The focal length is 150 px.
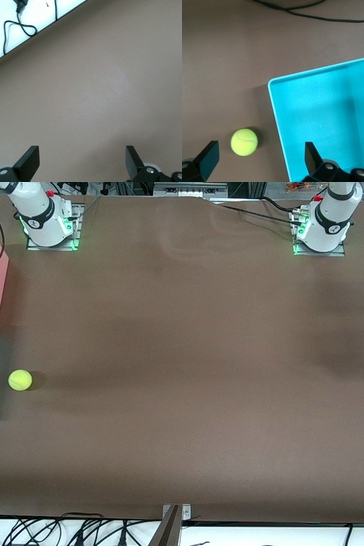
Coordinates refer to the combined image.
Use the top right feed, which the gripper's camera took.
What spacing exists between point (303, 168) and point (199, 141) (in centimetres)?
30.6

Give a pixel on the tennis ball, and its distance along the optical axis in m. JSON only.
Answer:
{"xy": [243, 142], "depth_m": 0.363}

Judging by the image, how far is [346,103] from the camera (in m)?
0.416

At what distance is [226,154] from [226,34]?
32.9cm

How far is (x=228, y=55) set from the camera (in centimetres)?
38.9

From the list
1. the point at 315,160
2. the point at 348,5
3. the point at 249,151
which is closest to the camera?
the point at 315,160

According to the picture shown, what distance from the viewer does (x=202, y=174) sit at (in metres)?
0.114

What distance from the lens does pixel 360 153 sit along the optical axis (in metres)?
0.430

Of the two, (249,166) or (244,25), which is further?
(249,166)

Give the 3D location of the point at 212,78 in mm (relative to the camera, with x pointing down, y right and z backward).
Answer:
(-34, -162, -390)

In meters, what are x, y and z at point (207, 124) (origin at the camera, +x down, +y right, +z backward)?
(0.092, -0.180, -0.399)

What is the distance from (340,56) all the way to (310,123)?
205 millimetres

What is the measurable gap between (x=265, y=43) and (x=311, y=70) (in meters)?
0.159

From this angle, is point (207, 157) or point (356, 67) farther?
point (356, 67)

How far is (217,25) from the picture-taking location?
381 millimetres

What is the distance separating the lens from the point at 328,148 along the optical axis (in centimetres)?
42.5

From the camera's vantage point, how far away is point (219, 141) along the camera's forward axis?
1.326 ft

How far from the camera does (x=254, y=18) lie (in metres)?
0.386
